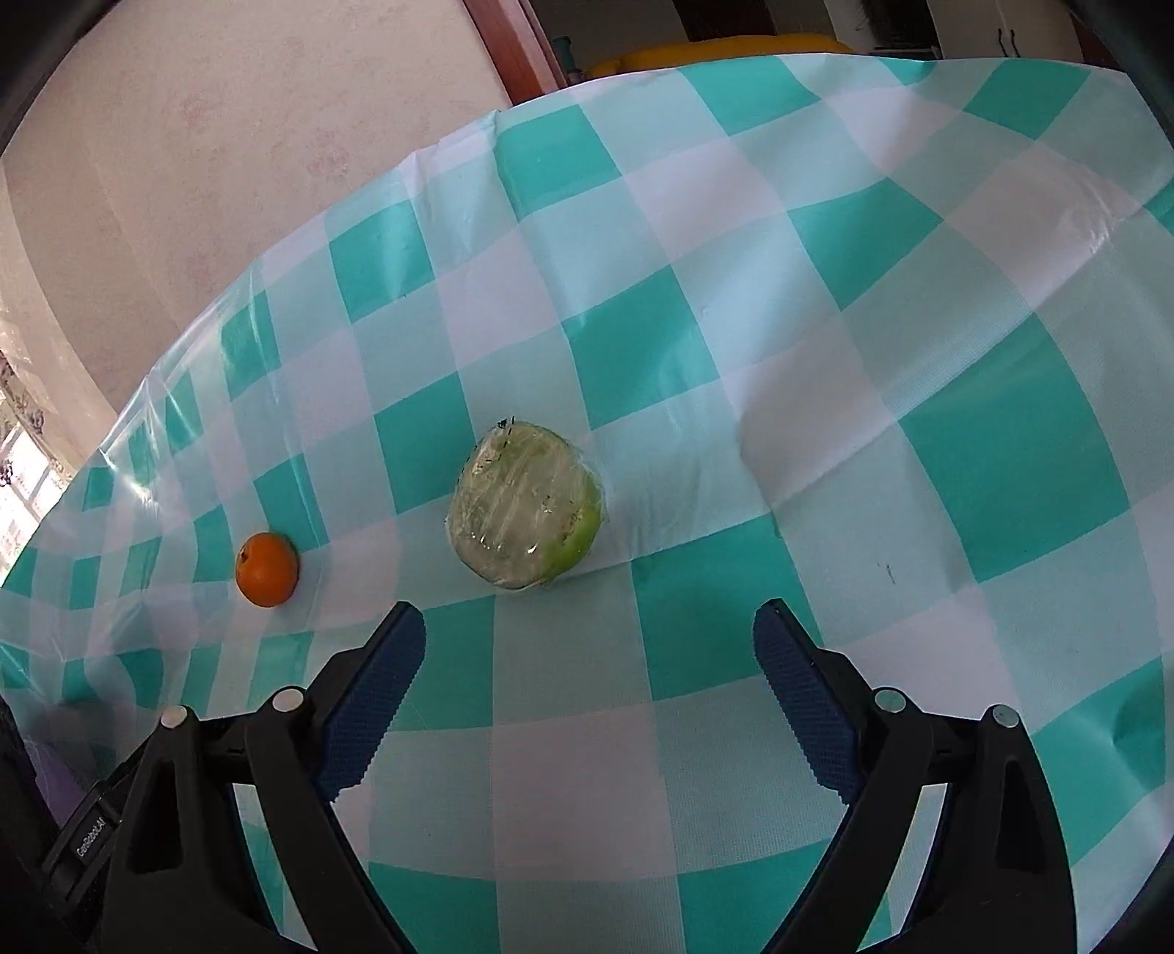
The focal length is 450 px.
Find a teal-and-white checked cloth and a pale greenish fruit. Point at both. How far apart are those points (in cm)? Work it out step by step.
Teal-and-white checked cloth: at (845, 319), depth: about 13.6 cm
Pale greenish fruit: at (527, 505), depth: about 15.5 cm
Difference in the image plane: about 13.1 cm
Depth difference = 15.5 - 13.6 = 1.9 cm
Straight-line distance = sqrt(difference in the image plane^2 + depth difference^2) = sqrt(13.1^2 + 1.9^2) = 13.2 cm
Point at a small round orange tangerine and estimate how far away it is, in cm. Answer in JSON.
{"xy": [266, 561], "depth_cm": 21.1}
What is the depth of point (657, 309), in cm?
17.6
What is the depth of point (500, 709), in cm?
14.4
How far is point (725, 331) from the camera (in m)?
0.166
